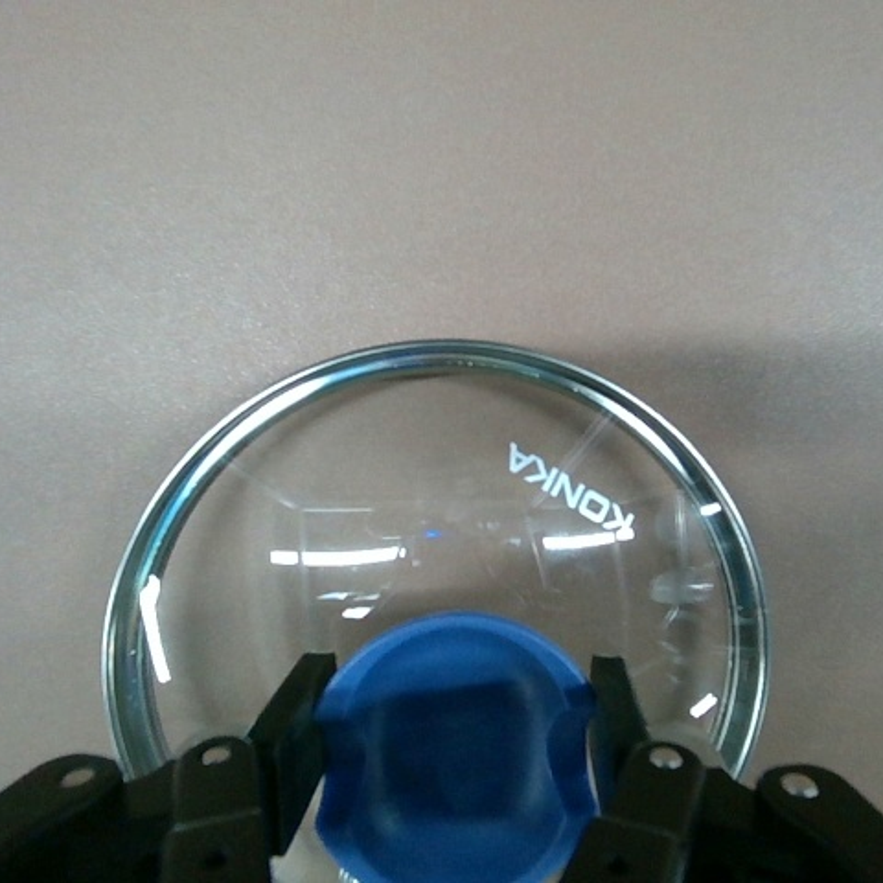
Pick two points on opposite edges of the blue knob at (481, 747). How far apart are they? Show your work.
True span ≈ 5.0 cm
Endpoints: (324, 747), (585, 747)
Span in pixels = 585 - 324 = 261 px
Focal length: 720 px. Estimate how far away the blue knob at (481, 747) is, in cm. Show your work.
Depth = focal length * true span / span in pixels = 720 * 5.0 / 261 = 13.8 cm
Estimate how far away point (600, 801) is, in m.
0.132
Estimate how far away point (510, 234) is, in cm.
19.6
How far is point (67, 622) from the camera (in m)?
0.199
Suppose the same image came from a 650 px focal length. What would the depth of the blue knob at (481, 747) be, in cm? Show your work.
Depth = focal length * true span / span in pixels = 650 * 5.0 / 261 = 12.5 cm
